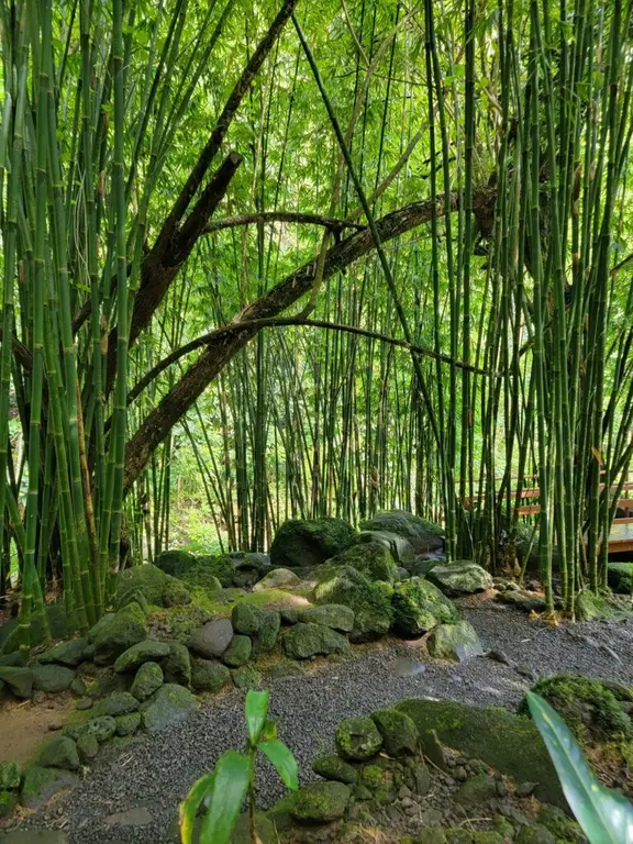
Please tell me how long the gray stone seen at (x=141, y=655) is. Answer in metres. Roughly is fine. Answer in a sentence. The physical length of the gray stone seen at (x=141, y=655) comes to roughly 0.3 metres.
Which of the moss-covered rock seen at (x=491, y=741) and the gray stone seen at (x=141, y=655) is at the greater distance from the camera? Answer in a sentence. Comparing the gray stone seen at (x=141, y=655) and the moss-covered rock seen at (x=491, y=741), the more distant object is the gray stone.
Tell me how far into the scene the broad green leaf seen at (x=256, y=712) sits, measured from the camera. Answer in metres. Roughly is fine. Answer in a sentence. The broad green leaf seen at (x=256, y=712) appears at a camera distance of 1.9 metres.
